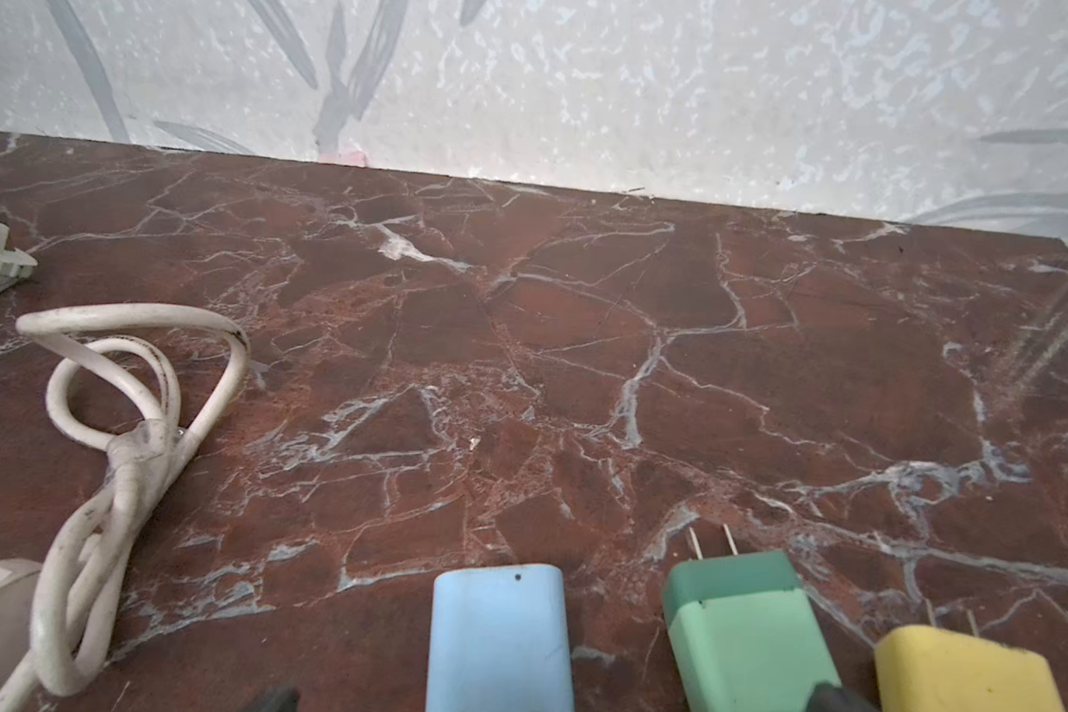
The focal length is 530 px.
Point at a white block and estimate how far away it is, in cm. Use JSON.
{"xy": [500, 694], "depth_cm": 14.5}
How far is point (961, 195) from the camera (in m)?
0.385
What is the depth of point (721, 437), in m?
0.240
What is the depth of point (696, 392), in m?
0.259
